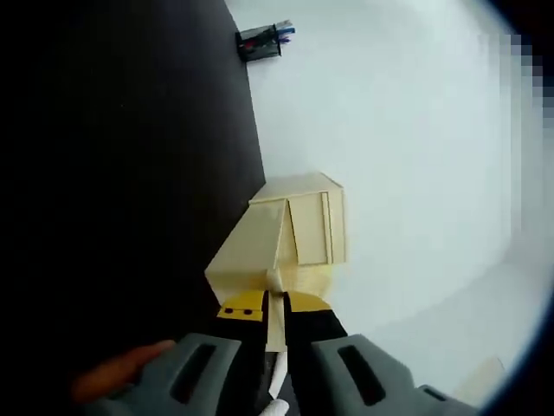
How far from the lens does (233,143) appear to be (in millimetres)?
200

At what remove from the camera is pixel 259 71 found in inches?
12.14

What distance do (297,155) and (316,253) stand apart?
214mm

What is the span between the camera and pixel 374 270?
16.76 inches

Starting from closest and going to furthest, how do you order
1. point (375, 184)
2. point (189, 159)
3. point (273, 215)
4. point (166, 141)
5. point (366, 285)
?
1. point (166, 141)
2. point (189, 159)
3. point (273, 215)
4. point (375, 184)
5. point (366, 285)

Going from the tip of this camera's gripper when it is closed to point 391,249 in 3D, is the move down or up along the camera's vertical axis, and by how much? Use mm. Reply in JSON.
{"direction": "down", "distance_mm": 55}

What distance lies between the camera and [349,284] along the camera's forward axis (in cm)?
44.2

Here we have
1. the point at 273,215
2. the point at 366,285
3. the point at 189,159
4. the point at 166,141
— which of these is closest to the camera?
the point at 166,141

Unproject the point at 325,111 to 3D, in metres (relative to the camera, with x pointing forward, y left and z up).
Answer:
(0.326, -0.090, 0.196)

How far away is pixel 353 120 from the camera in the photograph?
32.6 centimetres

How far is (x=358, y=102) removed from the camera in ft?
1.029

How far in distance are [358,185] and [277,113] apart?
22.5 cm

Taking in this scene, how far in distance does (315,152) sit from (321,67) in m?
0.196

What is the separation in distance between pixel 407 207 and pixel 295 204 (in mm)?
332

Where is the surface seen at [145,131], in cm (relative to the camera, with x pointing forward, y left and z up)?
(6.3, 6.3, 3.6)

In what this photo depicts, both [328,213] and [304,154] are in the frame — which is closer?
[328,213]

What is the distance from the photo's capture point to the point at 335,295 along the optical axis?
457 mm

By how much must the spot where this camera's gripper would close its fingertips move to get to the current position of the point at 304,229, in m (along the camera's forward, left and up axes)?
(0.087, -0.030, 0.026)

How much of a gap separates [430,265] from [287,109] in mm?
607

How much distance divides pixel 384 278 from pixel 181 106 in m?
0.562

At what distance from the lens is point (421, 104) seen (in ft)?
0.962

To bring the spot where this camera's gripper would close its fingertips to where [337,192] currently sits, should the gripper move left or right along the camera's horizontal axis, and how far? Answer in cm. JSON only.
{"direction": "right", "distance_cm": 6.6}

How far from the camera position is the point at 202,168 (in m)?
0.123

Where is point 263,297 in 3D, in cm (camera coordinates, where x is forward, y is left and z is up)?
(9.5, 1.0, -5.1)

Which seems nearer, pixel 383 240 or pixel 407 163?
pixel 407 163

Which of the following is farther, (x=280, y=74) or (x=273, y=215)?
(x=280, y=74)

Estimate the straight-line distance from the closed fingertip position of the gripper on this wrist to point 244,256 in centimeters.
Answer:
2.9
